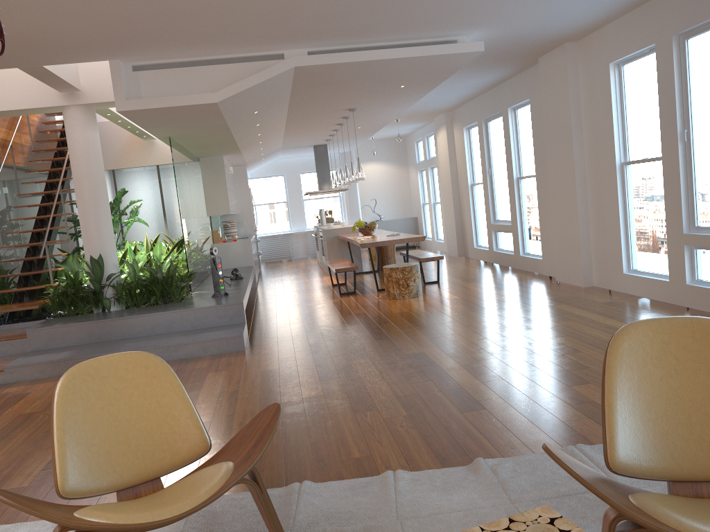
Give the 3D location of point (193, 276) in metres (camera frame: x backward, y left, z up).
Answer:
(-7.36, 1.93, -0.12)

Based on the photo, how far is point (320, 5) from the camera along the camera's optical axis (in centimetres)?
454

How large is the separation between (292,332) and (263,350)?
0.68 meters

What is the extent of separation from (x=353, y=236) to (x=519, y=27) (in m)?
4.73

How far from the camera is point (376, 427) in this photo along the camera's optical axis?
11.1 feet

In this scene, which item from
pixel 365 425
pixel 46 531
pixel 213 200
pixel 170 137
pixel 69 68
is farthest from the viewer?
pixel 213 200

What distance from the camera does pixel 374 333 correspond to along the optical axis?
578 cm

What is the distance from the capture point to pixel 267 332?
638 centimetres

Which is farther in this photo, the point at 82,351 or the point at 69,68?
the point at 69,68

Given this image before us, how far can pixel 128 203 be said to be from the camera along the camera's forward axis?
35.3 ft

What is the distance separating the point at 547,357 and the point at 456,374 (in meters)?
0.69

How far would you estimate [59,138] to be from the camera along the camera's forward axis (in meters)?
9.15

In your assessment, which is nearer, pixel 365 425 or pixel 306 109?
pixel 365 425

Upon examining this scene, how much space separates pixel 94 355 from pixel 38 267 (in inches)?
102

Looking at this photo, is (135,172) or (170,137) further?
(135,172)

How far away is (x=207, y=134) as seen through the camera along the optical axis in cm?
756

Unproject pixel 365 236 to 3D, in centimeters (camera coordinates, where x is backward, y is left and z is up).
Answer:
(-903, -15, 43)

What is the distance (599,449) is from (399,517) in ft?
3.41

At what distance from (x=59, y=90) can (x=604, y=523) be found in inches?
253

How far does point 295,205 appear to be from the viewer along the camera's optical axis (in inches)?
612

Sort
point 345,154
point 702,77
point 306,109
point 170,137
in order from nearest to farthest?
1. point 702,77
2. point 170,137
3. point 306,109
4. point 345,154

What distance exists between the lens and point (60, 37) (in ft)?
15.1

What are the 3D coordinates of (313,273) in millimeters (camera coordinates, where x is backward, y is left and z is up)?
(-11700, 785, -139)
